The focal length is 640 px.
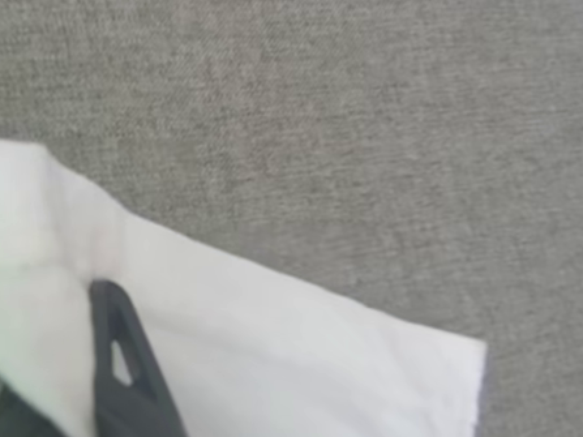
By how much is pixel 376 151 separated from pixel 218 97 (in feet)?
0.136

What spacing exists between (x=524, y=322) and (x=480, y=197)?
0.033 meters

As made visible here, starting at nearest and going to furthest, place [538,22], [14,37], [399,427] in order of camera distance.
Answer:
[14,37], [399,427], [538,22]

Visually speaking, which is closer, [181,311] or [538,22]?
[181,311]

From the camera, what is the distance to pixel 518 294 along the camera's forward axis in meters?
0.178

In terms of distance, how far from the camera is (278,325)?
0.147 m

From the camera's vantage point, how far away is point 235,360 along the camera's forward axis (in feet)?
0.461

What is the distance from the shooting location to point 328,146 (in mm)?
160

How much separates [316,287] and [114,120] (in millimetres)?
59

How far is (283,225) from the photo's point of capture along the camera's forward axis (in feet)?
0.494

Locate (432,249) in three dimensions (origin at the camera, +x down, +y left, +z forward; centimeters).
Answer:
(0.8, -3.2, 16.8)

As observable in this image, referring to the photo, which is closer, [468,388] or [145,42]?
[145,42]

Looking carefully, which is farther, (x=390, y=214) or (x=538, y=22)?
(x=538, y=22)

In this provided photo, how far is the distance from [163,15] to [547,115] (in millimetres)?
107

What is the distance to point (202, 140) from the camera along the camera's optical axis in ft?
0.479

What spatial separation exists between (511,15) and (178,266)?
121 mm

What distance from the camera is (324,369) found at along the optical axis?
151 mm

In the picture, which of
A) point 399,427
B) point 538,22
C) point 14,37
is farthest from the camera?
point 538,22

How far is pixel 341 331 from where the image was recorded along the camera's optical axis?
154 mm

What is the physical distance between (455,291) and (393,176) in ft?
0.104

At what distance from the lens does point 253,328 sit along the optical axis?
0.472 ft

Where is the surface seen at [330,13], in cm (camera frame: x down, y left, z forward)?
(-5.1, -0.9, 17.0)

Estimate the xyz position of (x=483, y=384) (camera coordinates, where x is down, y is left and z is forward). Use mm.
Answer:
(40, -44, 168)
